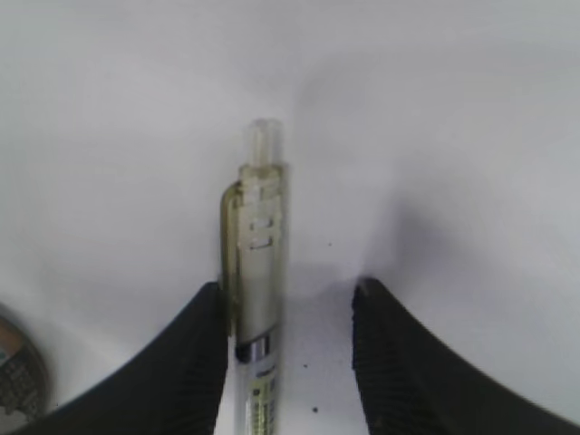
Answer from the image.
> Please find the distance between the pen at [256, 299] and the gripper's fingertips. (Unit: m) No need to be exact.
0.01 m
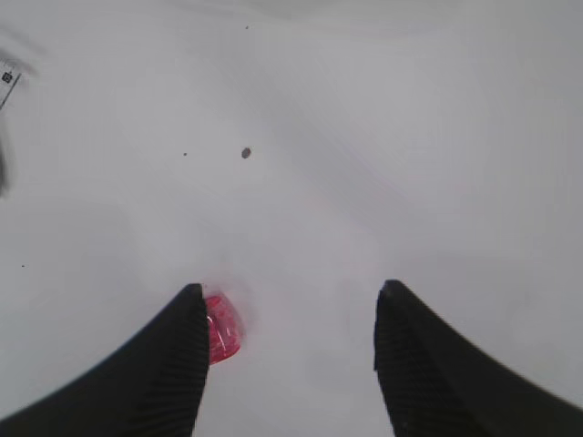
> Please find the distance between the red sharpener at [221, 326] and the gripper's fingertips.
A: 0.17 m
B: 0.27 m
A
